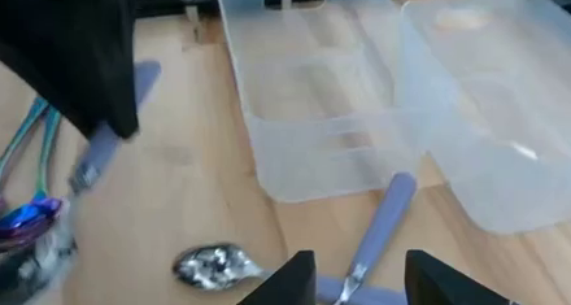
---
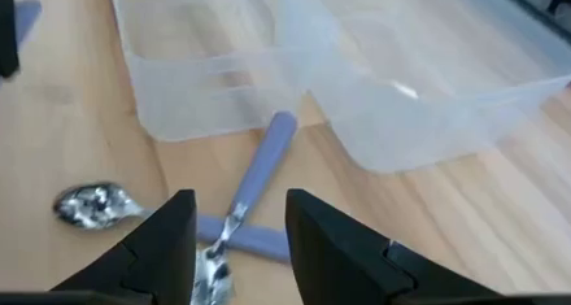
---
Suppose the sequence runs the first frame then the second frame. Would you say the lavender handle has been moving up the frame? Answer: yes
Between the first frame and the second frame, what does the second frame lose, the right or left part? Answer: left
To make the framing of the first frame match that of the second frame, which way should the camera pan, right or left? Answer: right
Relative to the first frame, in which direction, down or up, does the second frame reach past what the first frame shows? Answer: down
